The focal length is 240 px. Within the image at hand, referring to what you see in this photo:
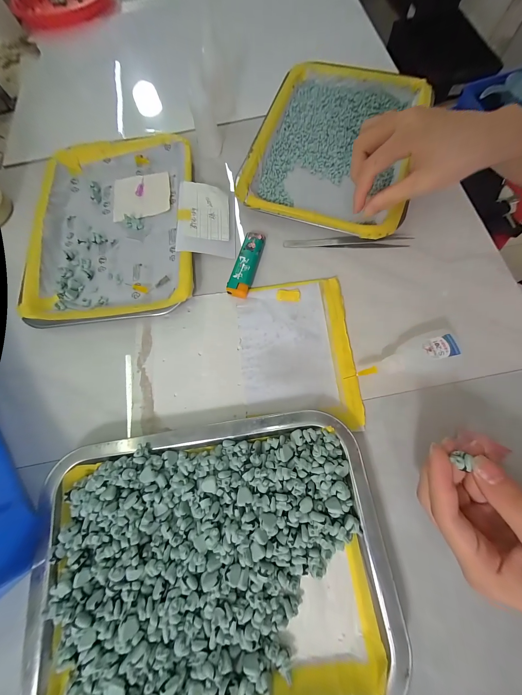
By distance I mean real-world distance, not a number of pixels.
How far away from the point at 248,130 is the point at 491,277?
1.167 feet

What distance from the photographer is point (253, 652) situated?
0.17 meters

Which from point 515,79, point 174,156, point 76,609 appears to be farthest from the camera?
point 515,79

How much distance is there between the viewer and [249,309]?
0.25 m

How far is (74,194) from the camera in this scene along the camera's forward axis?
317 mm

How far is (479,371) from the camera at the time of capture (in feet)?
0.73

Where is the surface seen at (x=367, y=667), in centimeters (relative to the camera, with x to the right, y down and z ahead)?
(7.3, 21.9, 16.5)

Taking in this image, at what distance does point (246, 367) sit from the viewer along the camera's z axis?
9.25 inches

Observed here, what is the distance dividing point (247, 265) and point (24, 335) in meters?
0.25

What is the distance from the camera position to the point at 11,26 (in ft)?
1.50

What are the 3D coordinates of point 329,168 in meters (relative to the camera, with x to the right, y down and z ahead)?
(0.086, -0.223, 0.300)

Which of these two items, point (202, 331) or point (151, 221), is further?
point (151, 221)

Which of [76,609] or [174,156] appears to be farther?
[174,156]

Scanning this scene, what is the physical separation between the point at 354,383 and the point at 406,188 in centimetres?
18.7

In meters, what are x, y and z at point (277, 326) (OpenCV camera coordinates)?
(0.016, -0.021, 0.244)

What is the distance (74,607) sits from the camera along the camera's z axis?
175 mm

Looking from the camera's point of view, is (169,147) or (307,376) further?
(169,147)

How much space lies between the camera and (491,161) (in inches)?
8.08

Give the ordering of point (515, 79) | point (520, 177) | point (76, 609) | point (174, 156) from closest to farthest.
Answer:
point (76, 609), point (520, 177), point (174, 156), point (515, 79)

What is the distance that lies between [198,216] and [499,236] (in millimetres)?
777

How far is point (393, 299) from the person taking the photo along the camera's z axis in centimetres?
24.9

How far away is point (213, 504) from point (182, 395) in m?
0.10

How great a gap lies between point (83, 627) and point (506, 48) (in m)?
3.08
